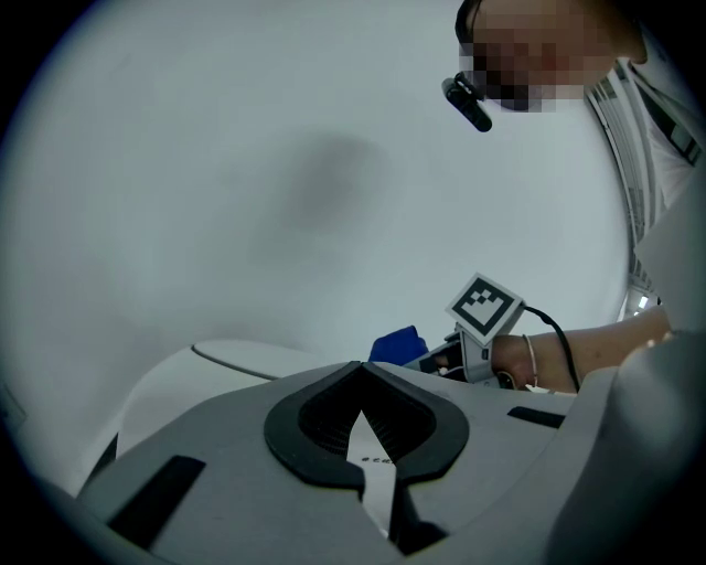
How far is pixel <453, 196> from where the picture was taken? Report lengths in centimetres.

35.3 centimetres

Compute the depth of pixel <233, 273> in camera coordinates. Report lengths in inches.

14.5 inches

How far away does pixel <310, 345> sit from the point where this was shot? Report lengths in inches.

17.5 inches

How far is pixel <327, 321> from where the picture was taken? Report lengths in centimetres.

42.5 centimetres

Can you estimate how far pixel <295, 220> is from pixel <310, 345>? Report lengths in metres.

0.334 metres

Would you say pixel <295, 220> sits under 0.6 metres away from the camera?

yes

